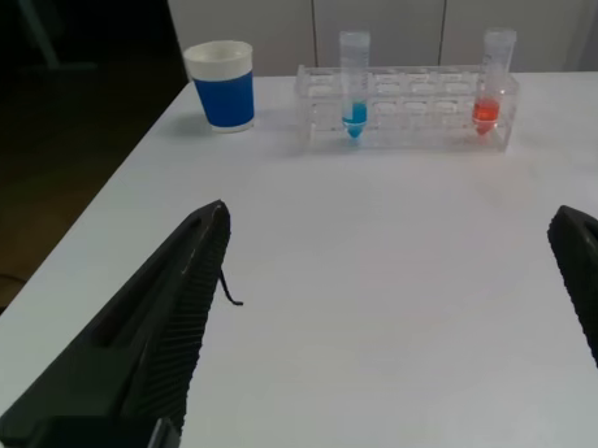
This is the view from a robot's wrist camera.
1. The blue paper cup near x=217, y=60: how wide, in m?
Around 0.062 meters, I'd say.
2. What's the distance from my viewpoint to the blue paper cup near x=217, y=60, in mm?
Roughly 506 millimeters.
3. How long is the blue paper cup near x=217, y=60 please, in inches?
It's about 4.2 inches long.
